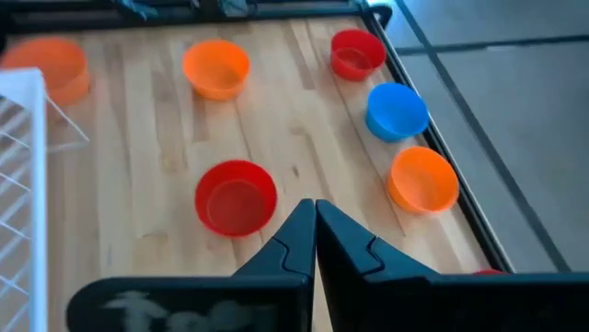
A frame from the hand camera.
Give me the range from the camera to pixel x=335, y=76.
24.9 inches

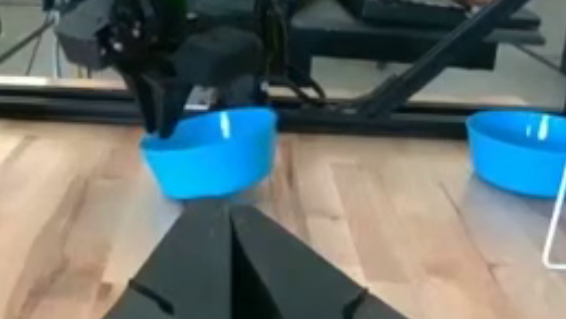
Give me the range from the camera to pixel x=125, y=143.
21.8 inches

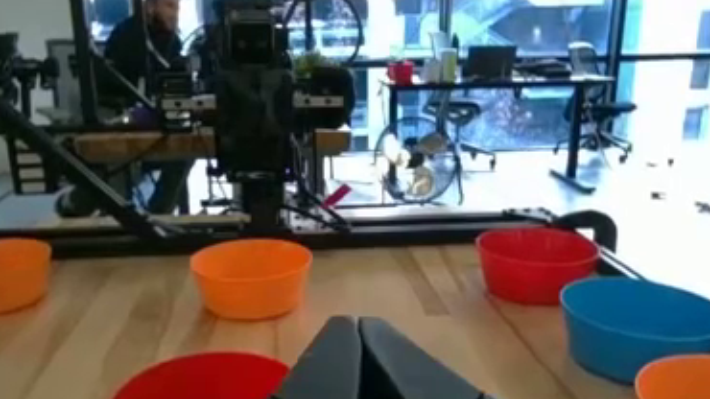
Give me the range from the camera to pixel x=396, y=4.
167.4 inches

